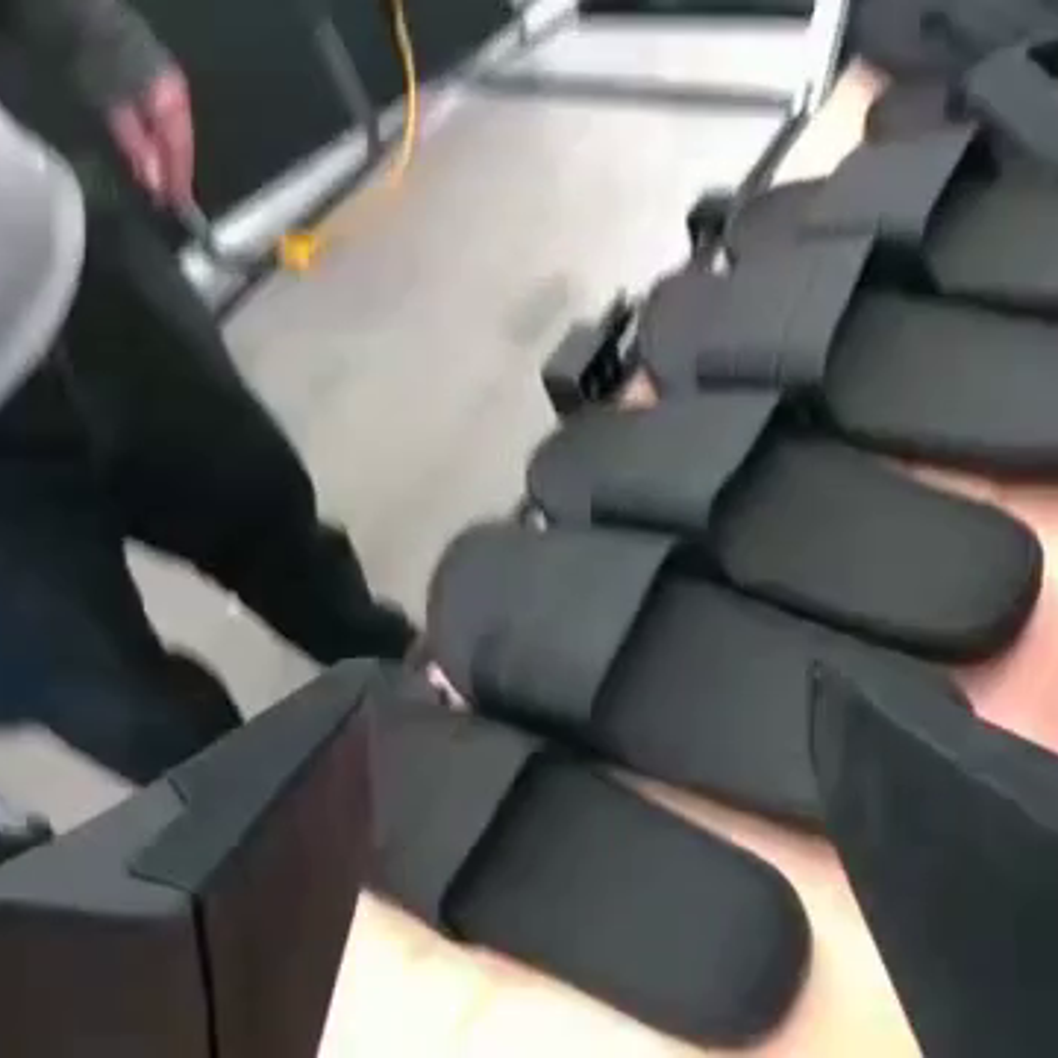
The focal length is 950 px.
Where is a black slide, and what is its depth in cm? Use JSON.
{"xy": [897, 559], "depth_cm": 45.7}
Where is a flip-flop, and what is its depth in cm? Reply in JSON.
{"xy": [938, 380], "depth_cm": 50.6}
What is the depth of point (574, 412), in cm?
59.6
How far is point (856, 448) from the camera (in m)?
0.516
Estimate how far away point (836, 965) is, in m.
0.386
